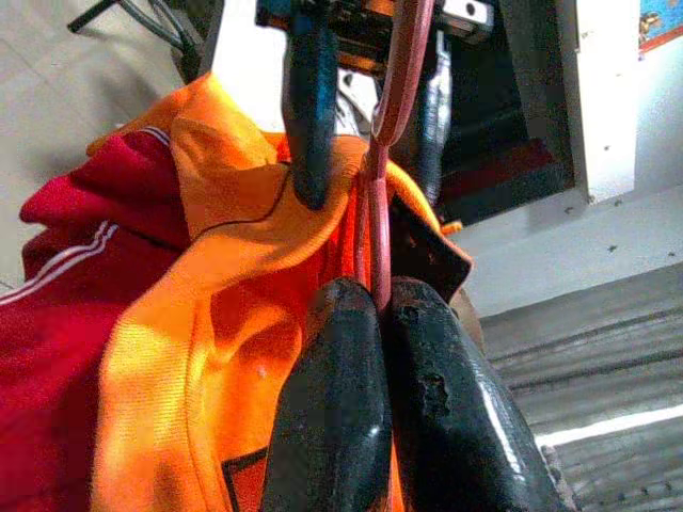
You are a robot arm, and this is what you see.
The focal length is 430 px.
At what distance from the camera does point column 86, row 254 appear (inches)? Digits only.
9.1
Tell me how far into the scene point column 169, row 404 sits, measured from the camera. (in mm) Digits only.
155
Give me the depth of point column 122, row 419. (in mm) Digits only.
147
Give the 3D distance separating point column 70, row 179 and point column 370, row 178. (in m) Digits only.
0.213
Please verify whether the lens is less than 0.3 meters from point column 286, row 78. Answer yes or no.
yes
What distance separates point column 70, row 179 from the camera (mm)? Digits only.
239
